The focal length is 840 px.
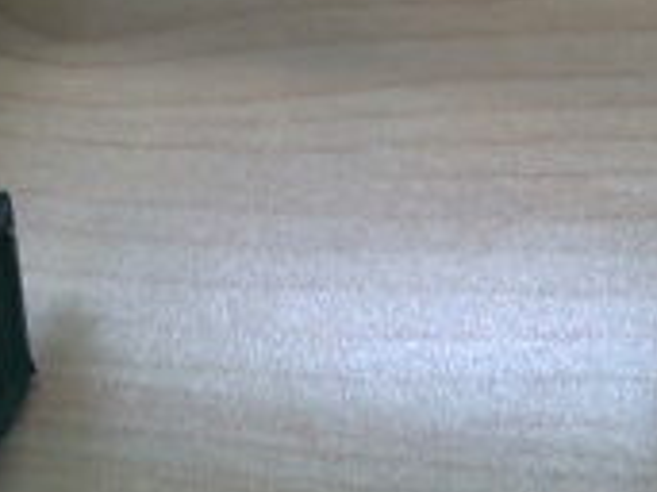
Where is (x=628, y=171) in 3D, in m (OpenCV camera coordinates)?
(0.040, -0.010, 0.112)

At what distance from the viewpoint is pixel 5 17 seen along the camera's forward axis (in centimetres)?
12.2

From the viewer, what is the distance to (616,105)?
0.380ft

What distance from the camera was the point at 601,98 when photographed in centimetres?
11.7

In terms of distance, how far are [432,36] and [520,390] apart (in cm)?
5.2

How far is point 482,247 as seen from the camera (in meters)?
0.108

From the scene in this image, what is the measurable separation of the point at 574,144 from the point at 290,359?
0.159 feet

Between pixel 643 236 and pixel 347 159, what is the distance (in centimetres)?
4.0

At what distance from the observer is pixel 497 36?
0.395 feet

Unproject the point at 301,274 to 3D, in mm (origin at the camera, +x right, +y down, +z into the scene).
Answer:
(-3, 3, 106)

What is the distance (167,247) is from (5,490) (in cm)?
3.4

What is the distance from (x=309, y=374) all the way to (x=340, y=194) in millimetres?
24

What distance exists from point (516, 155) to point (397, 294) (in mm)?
26

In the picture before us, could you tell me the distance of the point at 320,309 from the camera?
4.13 inches

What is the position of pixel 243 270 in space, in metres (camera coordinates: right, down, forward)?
(-0.011, 0.003, 0.107)

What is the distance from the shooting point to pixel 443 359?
10.2 centimetres

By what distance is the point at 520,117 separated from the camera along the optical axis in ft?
0.378

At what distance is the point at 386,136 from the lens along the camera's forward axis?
11.4 centimetres
